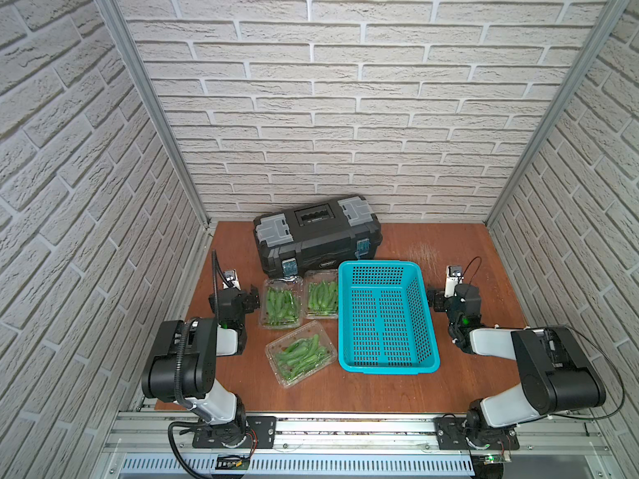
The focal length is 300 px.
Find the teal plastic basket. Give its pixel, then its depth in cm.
(385, 322), 94.9 cm
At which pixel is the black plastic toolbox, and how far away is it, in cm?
(320, 236), 95.6 cm
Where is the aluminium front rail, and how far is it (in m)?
(167, 436), 0.691 m
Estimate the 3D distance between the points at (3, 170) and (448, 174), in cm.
115.8
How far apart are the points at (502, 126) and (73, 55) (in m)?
1.14
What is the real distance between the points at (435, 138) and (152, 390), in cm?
100.6
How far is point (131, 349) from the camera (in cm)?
82.7
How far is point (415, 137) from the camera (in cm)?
99.2
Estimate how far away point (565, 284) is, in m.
0.87
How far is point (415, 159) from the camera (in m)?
1.06
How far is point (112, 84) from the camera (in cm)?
74.3
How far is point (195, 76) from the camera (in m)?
0.84
